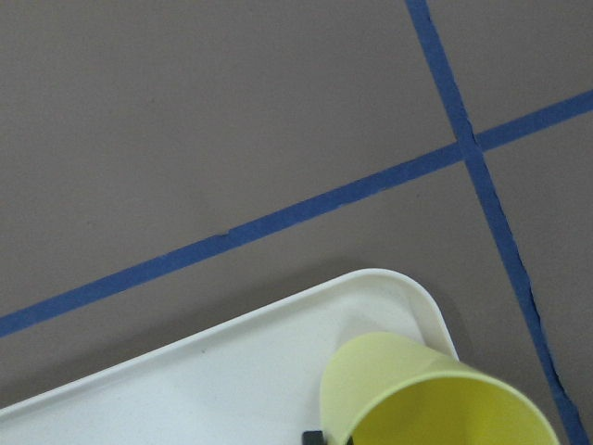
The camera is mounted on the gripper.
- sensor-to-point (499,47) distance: 219 millimetres.
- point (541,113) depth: 221 millimetres.
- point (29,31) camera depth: 217 millimetres.
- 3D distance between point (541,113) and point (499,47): 40 millimetres.
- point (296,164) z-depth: 221 millimetres.
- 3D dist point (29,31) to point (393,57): 186 millimetres.
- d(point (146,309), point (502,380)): 188 millimetres.
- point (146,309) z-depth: 221 millimetres.
